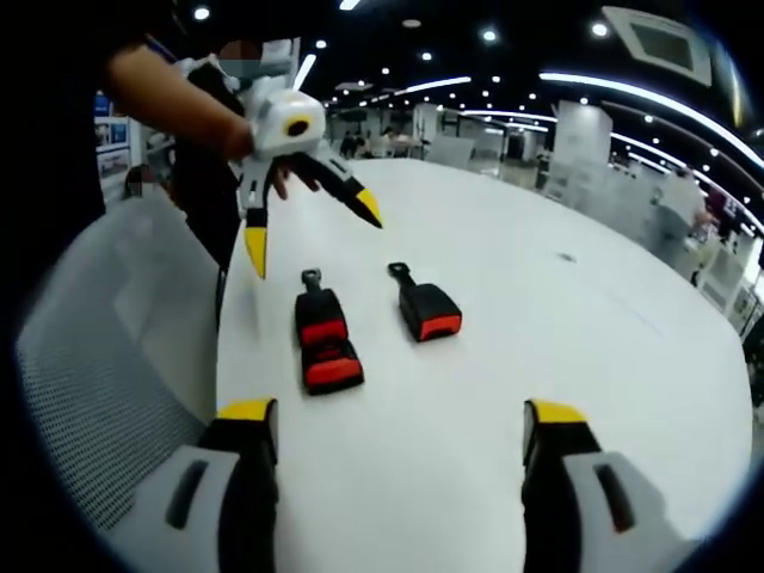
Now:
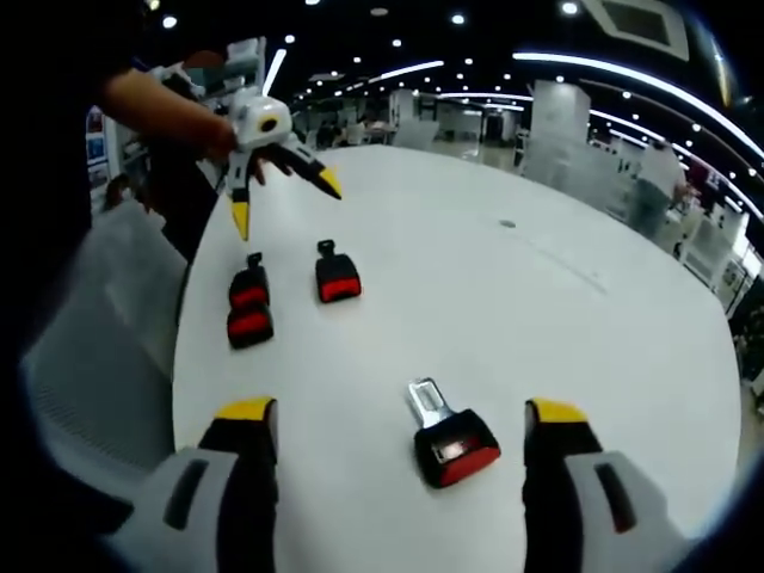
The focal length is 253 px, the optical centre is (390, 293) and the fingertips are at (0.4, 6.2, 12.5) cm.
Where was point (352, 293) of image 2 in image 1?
[450, 331]
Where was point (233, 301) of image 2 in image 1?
[302, 337]
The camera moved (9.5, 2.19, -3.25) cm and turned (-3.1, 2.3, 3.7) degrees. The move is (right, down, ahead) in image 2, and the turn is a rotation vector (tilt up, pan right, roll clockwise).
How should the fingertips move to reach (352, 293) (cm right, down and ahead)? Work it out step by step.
Same point in image 1: (450, 331)
Lens distortion: small
Corrected for the turn = (450, 331) rotated by (3.1, -2.3, -3.7) degrees = (441, 313)
Shift in x = 441 − 352 = 89 px
Pixels from centre = 441 − 390 = 51 px
Depth = (focal length × move right − pixels from centre × move ahead) ÷ shift = (253 × 9.5 − 51 × (-3.25)) ÷ 89 = (2403.5 − (-165.75)) ÷ 89 = 2569.25 ÷ 89 = 28.9 cm
Right of the camera = (x − centre x) × depth ÷ focal length = (352 − 390) × 28.9 ÷ 253 = -4.3 cm
Down from the camera = (y − centre y) × depth ÷ focal length = (293 − 293) × 28.9 ÷ 253 = 0.0 cm
From the fingertips = (right, down, depth) − fingertips = (-4.3, 0.0, 28.9) − (0.4, 6.2, 12.5) = (-4.7, -6.2, 16.4) cm
Would the fingertips close on that exact spot? no
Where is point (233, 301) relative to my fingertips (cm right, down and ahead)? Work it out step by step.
Same point in image 1: (302, 337)
Lens distortion: too large to triangulate
Estimated depth ≈ 25.4 cm
Right of the camera ≈ -18.3 cm
Down from the camera ≈ 0.9 cm
From the fingertips = (right, down, depth) − fingertips = (-18.3, 0.9, 25.4) − (0.4, 6.2, 12.5) = (-18.7, -5.3, 12.9) cm
Would the fingertips close on that exact spot? no
